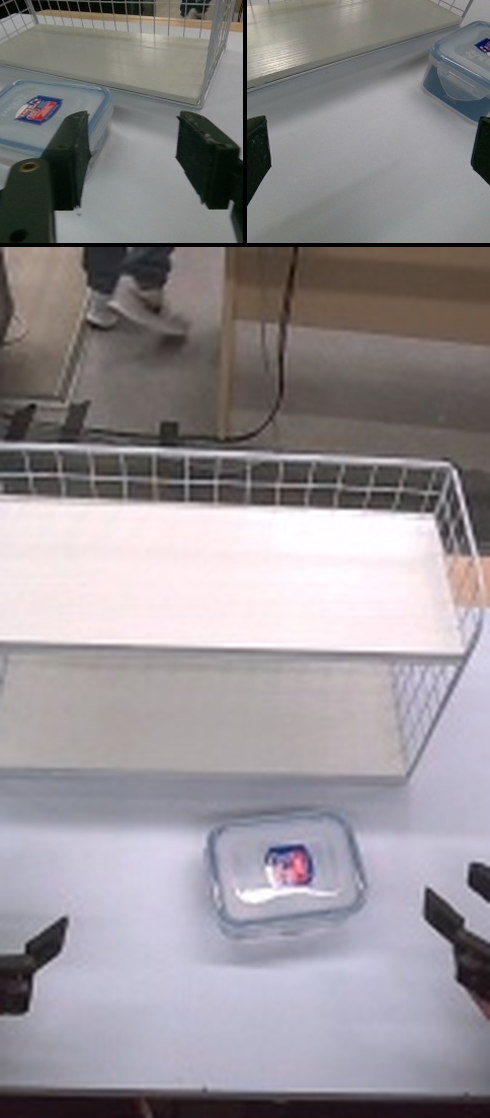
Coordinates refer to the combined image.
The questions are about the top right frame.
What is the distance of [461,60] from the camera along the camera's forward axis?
21.9cm

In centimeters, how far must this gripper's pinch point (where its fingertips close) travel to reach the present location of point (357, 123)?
9.9

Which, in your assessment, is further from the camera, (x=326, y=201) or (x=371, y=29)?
(x=371, y=29)

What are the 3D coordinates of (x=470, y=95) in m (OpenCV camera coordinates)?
(0.098, -0.025, 0.222)

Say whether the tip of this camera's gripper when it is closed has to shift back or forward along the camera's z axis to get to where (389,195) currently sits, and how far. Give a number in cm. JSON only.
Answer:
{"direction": "forward", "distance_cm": 5.7}

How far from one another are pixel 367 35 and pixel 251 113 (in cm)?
18.8

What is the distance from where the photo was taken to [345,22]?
317 millimetres

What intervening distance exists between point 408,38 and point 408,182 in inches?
8.86

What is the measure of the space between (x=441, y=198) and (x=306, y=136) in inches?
4.83

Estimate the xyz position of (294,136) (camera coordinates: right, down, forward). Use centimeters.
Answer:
(-6.6, 1.3, 18.8)

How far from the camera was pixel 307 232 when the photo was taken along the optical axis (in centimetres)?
14.3

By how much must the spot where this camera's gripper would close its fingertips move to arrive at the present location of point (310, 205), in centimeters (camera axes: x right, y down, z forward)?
(-4.2, 5.4, 4.2)

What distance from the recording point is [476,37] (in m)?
0.254

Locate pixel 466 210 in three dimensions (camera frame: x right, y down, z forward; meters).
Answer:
(0.074, 0.068, 0.175)

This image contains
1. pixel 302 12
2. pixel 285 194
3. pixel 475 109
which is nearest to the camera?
pixel 285 194

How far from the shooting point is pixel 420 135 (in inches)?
8.49

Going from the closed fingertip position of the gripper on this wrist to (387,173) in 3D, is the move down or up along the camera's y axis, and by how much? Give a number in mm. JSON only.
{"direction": "down", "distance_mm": 36}

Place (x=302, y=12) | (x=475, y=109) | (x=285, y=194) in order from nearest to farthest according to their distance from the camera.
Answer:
1. (x=285, y=194)
2. (x=475, y=109)
3. (x=302, y=12)

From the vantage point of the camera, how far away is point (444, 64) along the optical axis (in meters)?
0.221

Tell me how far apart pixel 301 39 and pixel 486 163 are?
0.251 m

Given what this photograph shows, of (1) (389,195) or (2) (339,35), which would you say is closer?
(1) (389,195)

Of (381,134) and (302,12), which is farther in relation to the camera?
(302,12)

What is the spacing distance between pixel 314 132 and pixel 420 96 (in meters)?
0.127

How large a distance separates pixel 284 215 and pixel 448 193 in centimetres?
12.7

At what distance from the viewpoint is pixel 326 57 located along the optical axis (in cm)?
25.4

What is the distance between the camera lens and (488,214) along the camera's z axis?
0.177 m

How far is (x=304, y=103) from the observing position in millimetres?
215
